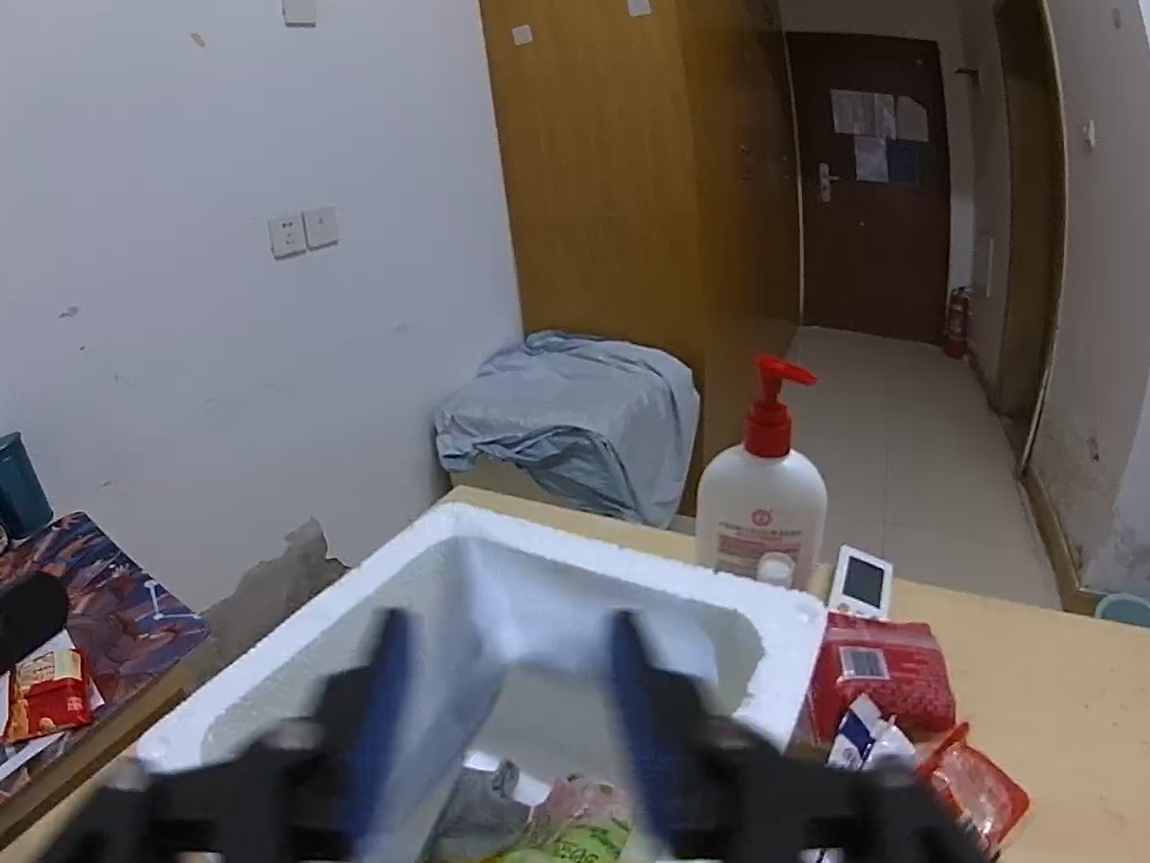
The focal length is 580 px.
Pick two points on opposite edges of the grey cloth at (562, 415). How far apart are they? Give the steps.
True size ≈ 65.5 cm
Edge pixels: (459, 390), (691, 447)
Size in the image = √((691 - 459)² + (447 - 390)²) = 239 px
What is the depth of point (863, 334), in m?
3.285
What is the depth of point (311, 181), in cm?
106.5
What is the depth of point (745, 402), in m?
2.114
